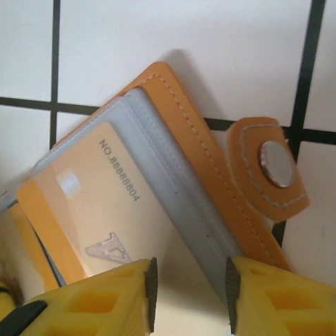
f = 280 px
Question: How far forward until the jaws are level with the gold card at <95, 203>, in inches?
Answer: The gripper's remaining advance to be level with the gold card at <95, 203> is 0.7 in.

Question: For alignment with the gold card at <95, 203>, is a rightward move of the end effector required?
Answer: No.

